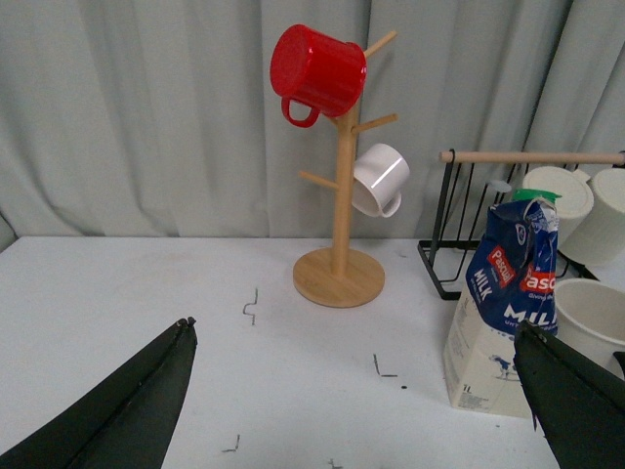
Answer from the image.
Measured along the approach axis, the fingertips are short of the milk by 15.3 cm.
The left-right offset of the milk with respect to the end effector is 13.4 cm to the right.
